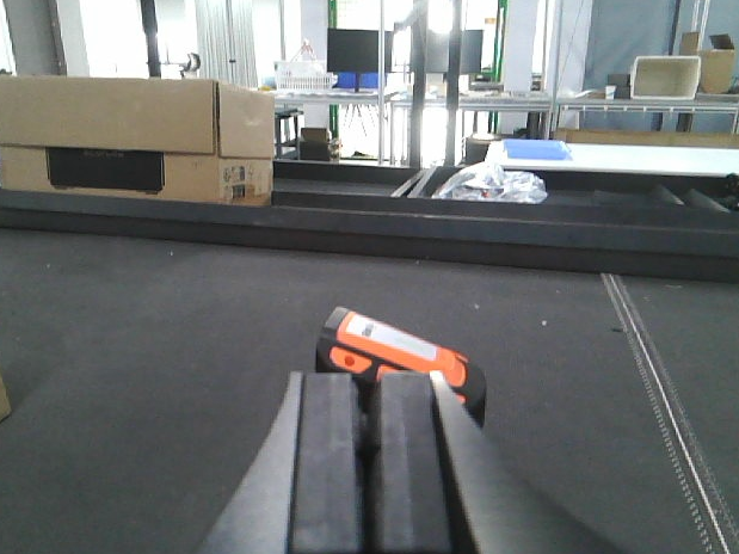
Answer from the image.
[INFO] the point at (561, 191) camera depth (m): 1.909
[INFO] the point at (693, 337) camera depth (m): 0.741
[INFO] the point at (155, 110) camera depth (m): 1.065
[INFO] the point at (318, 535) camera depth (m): 0.080
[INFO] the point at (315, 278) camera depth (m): 0.936
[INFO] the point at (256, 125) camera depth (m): 1.211
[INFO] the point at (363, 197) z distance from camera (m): 1.300
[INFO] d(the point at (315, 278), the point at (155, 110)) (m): 0.448
